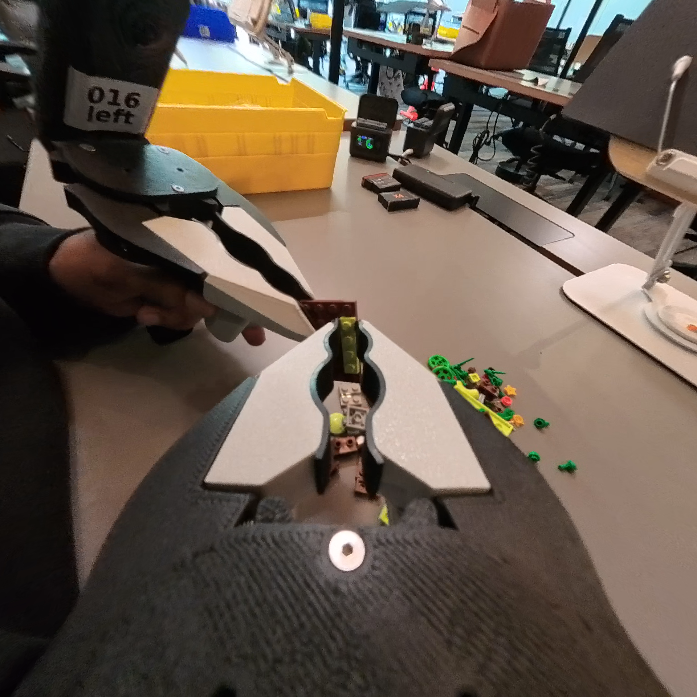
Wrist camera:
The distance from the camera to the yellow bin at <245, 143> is 0.367 m.
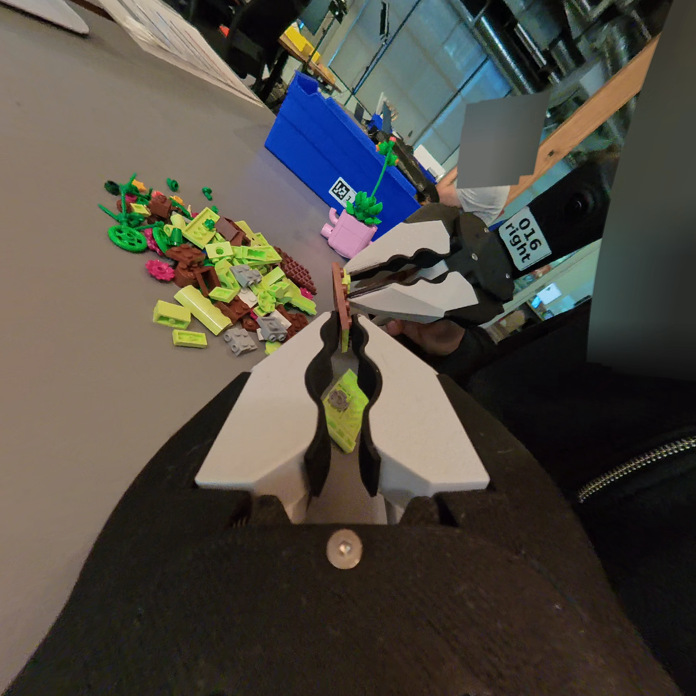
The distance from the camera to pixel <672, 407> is 0.185 m.
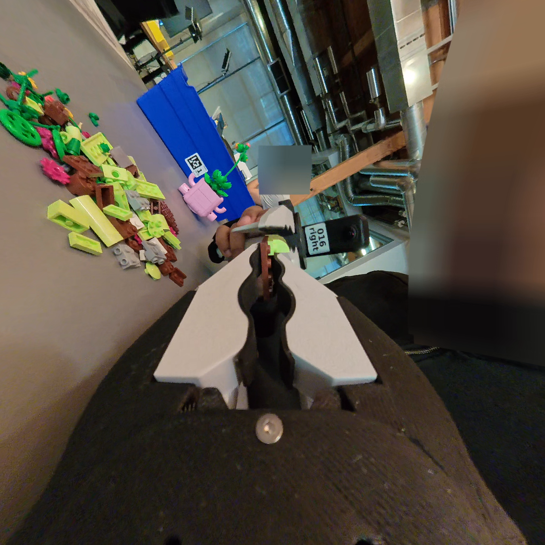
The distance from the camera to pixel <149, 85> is 3.722 m.
